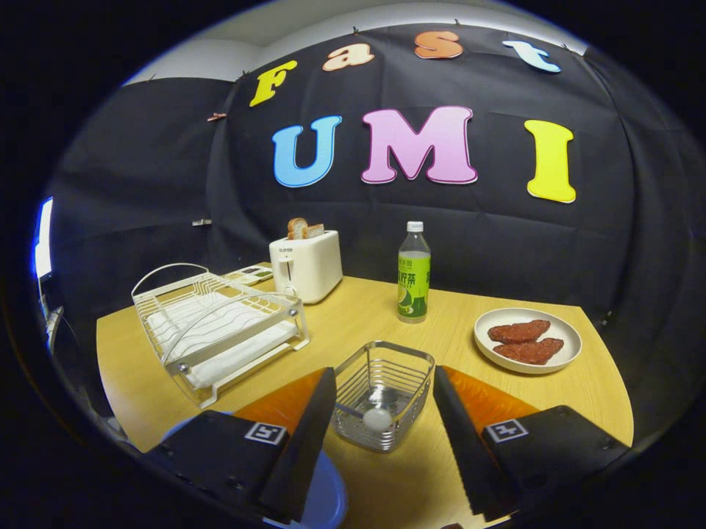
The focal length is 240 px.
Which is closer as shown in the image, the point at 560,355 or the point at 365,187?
the point at 560,355

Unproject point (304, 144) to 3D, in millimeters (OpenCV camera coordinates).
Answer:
(-195, -503, 771)

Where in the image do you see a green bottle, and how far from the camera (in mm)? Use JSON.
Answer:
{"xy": [414, 275], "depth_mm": 404}

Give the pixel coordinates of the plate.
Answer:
(326, 496)

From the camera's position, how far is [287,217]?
0.880 m

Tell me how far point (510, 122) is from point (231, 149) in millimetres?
1184

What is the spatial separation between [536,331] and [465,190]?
0.460 metres

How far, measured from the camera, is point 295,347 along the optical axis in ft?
1.230

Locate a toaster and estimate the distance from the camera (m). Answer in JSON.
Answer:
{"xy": [306, 264], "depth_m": 0.507}

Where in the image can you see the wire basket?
(384, 392)

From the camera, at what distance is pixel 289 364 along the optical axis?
33.4cm

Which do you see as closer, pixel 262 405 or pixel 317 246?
pixel 262 405

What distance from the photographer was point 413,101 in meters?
0.564

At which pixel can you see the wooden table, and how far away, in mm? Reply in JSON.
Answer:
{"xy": [366, 308], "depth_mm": 517}

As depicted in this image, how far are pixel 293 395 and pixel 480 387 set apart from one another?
0.324 feet

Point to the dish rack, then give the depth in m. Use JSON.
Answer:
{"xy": [216, 327], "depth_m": 0.413}

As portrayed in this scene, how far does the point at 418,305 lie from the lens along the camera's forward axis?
420 millimetres

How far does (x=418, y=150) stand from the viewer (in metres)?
0.604

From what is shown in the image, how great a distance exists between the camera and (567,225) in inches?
18.16

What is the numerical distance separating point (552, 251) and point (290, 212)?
2.909ft

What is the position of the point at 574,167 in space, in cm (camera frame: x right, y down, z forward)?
(60.6, -33.5, 40.3)

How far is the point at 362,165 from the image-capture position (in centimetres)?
69.3

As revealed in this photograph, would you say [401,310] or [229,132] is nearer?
[401,310]
